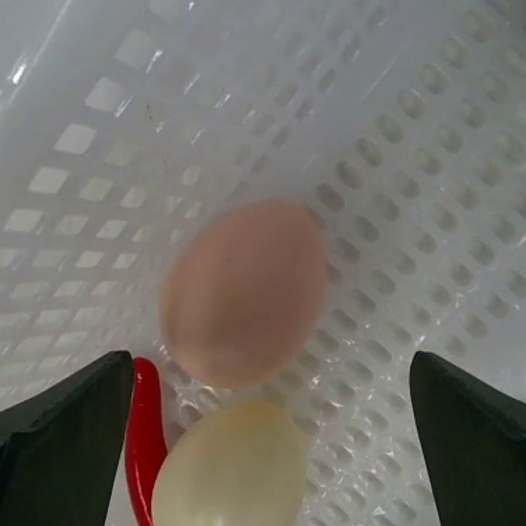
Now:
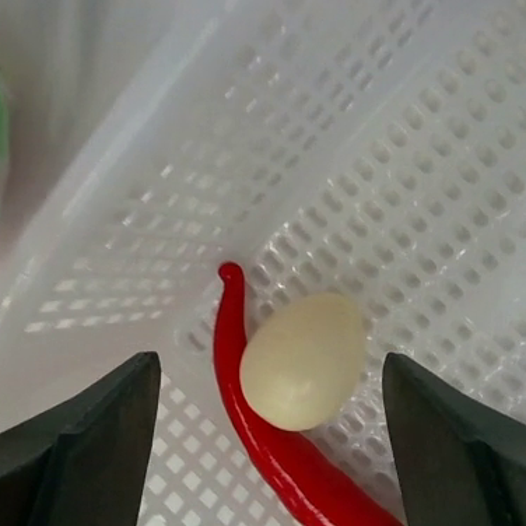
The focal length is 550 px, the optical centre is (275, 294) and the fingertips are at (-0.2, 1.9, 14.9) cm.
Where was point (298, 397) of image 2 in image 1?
out of view
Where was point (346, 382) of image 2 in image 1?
[285, 514]
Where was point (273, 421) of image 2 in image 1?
out of view
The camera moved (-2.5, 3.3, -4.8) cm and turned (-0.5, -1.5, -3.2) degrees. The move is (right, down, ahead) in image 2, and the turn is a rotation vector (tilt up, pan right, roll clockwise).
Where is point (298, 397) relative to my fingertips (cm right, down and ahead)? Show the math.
Same point in image 1: out of view, so can't triangulate
Depth ≈ 21.5 cm
Right of the camera = (x - centre x) · depth / focal length = (298 - 275) · 21.5 / 550 = 0.9 cm
Down from the camera = (y - centre y) · depth / focal length = (397 - 294) · 21.5 / 550 = 4.0 cm
Offset = (right, down, depth) - fingertips = (0.9, 4.0, 21.5) - (-0.2, 1.9, 14.9) = (1.1, 2.1, 6.6) cm
Between the fingers? no
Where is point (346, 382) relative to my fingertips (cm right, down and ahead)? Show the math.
Same point in image 1: (285, 514)
Lens distortion: small
Corrected for the turn = (285, 514) rotated by (0.5, 1.5, 3.2) degrees = (287, 509)
Disparity in y = 509 - 382 = 127 px
Pixels from centre = 509 - 294 = 215 px
Depth = (focal length · move down - pixels from centre · move ahead) / disparity = (550 · 3.3 - 215 · (-4.8)) / 127 = (1815 - (-1032)) / 127 = 2847 / 127 = 22.4 cm
Right of the camera = (x - centre x) · depth / focal length = (346 - 275) · 22.4 / 550 = 2.9 cm
Down from the camera = (y - centre y) · depth / focal length = (382 - 294) · 22.4 / 550 = 3.6 cm
Offset = (right, down, depth) - fingertips = (2.9, 3.6, 22.4) - (-0.2, 1.9, 14.9) = (3.1, 1.7, 7.5) cm
Between the fingers? no
